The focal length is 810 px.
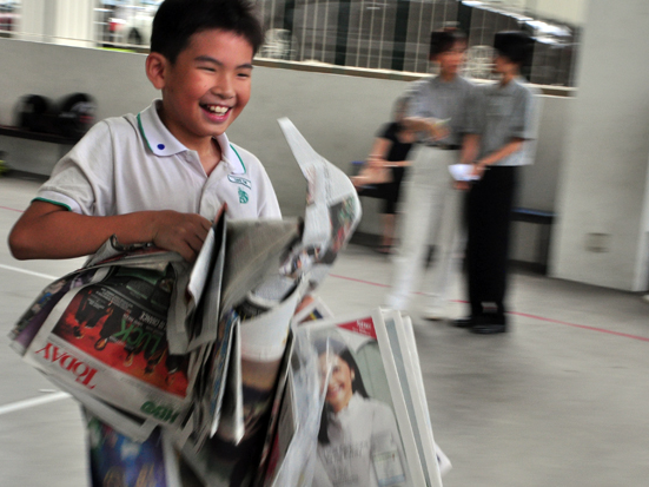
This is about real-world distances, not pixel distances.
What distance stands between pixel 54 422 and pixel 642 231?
4.35 meters

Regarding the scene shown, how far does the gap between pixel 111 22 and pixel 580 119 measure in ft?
19.1

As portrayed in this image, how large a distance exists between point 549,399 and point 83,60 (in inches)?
294

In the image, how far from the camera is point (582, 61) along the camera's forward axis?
5.89 metres

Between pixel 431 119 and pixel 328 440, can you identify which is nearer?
pixel 328 440

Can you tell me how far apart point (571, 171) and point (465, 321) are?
2.00 m

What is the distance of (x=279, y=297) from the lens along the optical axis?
1.04 m

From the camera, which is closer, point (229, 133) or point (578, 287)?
point (578, 287)

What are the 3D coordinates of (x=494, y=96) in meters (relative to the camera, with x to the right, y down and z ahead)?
(0.90, -0.78, 4.30)

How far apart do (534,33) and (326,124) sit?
2044mm

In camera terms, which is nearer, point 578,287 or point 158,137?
point 158,137

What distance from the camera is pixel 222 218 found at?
999 mm

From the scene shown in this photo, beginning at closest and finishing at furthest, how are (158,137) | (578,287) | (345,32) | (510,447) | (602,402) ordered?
(158,137), (510,447), (602,402), (578,287), (345,32)

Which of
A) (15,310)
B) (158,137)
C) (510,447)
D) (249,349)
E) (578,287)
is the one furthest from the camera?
(578,287)

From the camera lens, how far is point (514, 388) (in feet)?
12.0

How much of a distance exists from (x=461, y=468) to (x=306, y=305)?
1820mm

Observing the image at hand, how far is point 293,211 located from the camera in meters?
7.79

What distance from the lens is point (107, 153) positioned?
4.13ft

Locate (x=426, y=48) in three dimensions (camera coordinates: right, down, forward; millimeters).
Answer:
(931, -1765, 7363)

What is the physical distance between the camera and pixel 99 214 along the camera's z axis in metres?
1.24

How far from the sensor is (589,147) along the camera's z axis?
5.90m

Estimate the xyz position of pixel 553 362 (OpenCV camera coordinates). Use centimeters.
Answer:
(115, 60, 409)

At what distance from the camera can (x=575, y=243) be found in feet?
19.9
